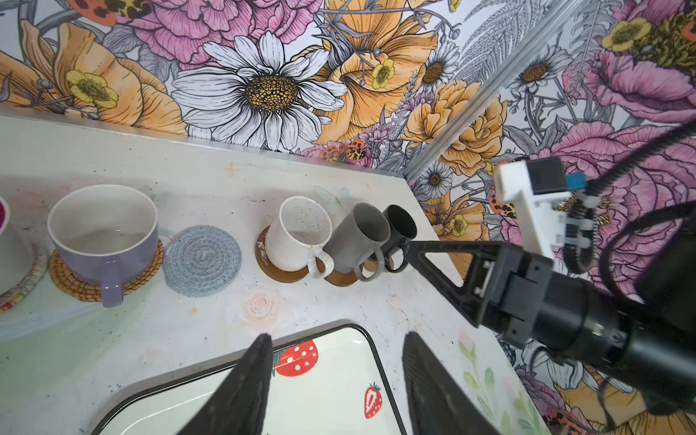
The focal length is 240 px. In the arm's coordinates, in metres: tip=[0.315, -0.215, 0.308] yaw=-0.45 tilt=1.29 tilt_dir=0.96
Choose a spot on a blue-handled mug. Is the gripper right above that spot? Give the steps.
Blue-handled mug: pixel (102, 221)
Going straight down, the gripper lands at: (211, 430)
Gap right in the image ≈ -0.197 m
Gap up in the image ≈ 0.178 m
Image right, in the arm's axes = (cos(yaw), sin(yaw)) = (cos(-0.45), sin(-0.45)) = (0.900, -0.435)
Image up, in the arm's axes = (-sin(yaw), cos(yaw)) = (0.435, 0.900)
Move = gap right * image right + gap up * image up = -0.197 * (0.900, -0.435) + 0.178 * (0.435, 0.900) = (-0.100, 0.246) m
Goal = tip + move = (0.315, -0.215) + (-0.100, 0.246) = (0.215, 0.031) m
Distance to move = sqrt((-0.100)^2 + 0.246^2) = 0.266 m
Lined up (within 0.02 m)? 0.266 >= 0.02, so no
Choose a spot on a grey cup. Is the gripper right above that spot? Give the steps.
Grey cup: pixel (359, 236)
Going straight down, the gripper lands at: (211, 430)
Gap right in the image ≈ 0.135 m
Gap up in the image ≈ 0.226 m
Image right, in the arm's axes = (cos(yaw), sin(yaw)) = (cos(-0.45), sin(-0.45)) = (0.900, -0.435)
Image up, in the arm's axes = (-sin(yaw), cos(yaw)) = (0.435, 0.900)
Move = gap right * image right + gap up * image up = 0.135 * (0.900, -0.435) + 0.226 * (0.435, 0.900) = (0.220, 0.145) m
Goal = tip + move = (0.315, -0.215) + (0.220, 0.145) = (0.535, -0.070) m
Distance to move = sqrt(0.220^2 + 0.145^2) = 0.263 m
Lined up (within 0.02 m)? 0.263 >= 0.02, so no
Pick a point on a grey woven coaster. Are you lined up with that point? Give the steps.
Grey woven coaster: pixel (204, 252)
Going straight down, the gripper lands at: (211, 430)
Gap right in the image ≈ -0.079 m
Gap up in the image ≈ 0.193 m
Image right, in the arm's axes = (cos(yaw), sin(yaw)) = (cos(-0.45), sin(-0.45)) = (0.900, -0.435)
Image up, in the arm's axes = (-sin(yaw), cos(yaw)) = (0.435, 0.900)
Move = gap right * image right + gap up * image up = -0.079 * (0.900, -0.435) + 0.193 * (0.435, 0.900) = (0.013, 0.208) m
Goal = tip + move = (0.315, -0.215) + (0.013, 0.208) = (0.328, -0.007) m
Distance to move = sqrt(0.013^2 + 0.208^2) = 0.208 m
Lined up (within 0.02 m)? 0.208 >= 0.02, so no
